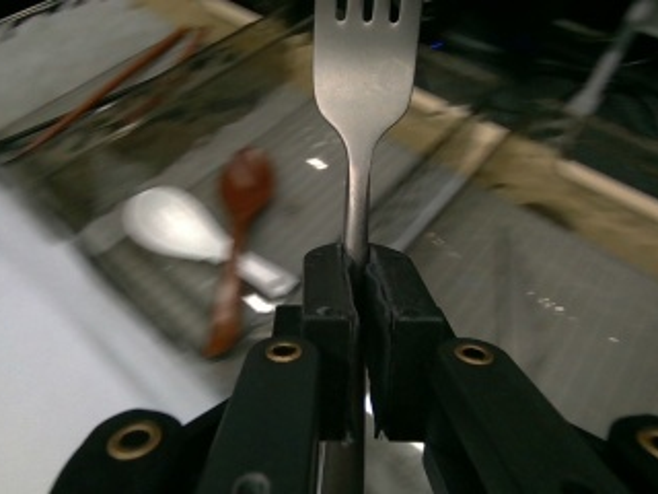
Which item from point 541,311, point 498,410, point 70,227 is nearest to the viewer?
point 498,410

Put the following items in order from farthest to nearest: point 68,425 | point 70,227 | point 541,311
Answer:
point 70,227 > point 541,311 > point 68,425

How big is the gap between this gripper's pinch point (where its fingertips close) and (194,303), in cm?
19.3

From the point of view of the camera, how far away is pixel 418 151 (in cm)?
36.7

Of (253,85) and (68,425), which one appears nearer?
(68,425)

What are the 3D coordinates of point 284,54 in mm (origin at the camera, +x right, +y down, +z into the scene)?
(-39, -167, 386)

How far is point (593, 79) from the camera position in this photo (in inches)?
56.92

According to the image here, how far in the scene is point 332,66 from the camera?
3.64 inches

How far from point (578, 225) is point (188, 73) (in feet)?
1.157

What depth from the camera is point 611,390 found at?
0.258 m

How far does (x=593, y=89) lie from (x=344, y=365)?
1.694 m

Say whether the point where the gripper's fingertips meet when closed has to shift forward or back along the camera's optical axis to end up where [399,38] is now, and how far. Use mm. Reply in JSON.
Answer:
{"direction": "back", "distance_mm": 21}

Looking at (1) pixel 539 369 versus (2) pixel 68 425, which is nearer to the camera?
(2) pixel 68 425

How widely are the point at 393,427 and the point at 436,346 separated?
0.64 inches

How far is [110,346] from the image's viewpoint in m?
0.263

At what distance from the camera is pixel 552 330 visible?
0.279 meters

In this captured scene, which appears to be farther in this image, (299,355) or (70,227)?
(70,227)

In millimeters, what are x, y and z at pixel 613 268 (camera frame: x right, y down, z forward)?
(190, 14, 306)

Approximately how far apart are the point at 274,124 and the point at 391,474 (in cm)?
27.9

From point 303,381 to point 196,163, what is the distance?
0.319m

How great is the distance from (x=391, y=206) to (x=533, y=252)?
4.00 inches

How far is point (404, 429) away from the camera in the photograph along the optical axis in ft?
0.252

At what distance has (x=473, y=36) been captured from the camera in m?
1.634

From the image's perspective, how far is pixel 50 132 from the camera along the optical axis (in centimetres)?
36.5

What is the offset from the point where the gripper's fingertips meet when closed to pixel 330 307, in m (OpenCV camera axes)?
(-0.003, 0.004, -0.036)

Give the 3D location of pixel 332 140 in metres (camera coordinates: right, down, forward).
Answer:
(0.002, -0.088, 0.372)

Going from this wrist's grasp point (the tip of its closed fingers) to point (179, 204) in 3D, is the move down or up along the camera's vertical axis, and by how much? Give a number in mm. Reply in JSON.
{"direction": "up", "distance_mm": 36}
